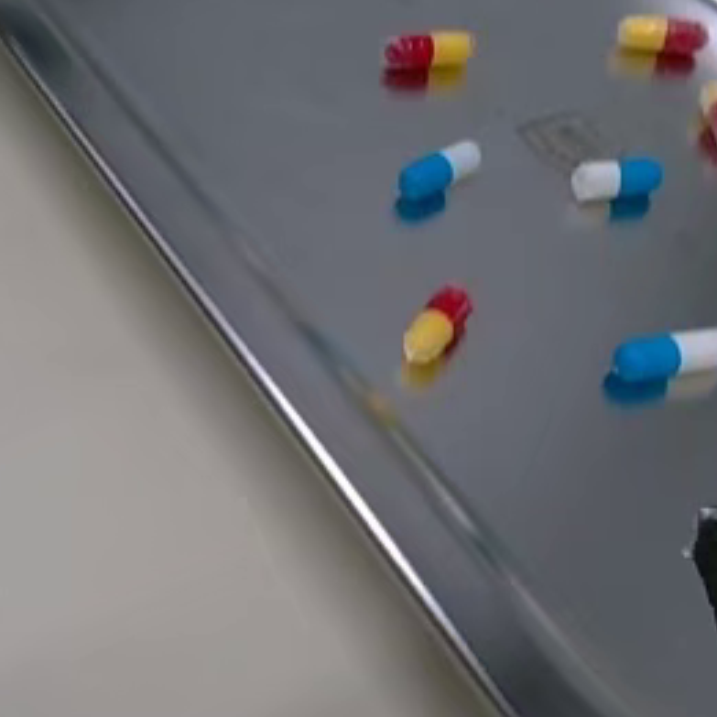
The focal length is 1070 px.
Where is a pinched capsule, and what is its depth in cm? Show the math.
Position in the image: (652, 34)
Edges: (619, 35), (707, 35)
Span in pixels = 707 - 619 = 88 px
True span ≈ 2.1 cm
Depth = focal length · true span / span in pixels = 1070 · 2.1 / 88 = 25.5 cm
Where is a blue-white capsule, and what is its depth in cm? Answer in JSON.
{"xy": [690, 350], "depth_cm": 19.6}
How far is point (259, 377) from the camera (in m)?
0.17
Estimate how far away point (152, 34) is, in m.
0.26
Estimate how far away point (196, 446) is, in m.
0.18
